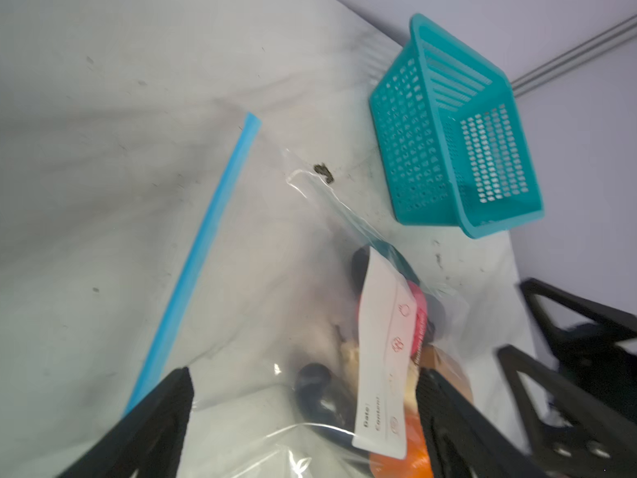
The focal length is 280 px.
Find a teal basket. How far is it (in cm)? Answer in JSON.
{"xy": [419, 117], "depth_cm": 33.5}
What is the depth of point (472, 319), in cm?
48.5
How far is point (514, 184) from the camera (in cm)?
53.2
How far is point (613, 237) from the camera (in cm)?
58.7
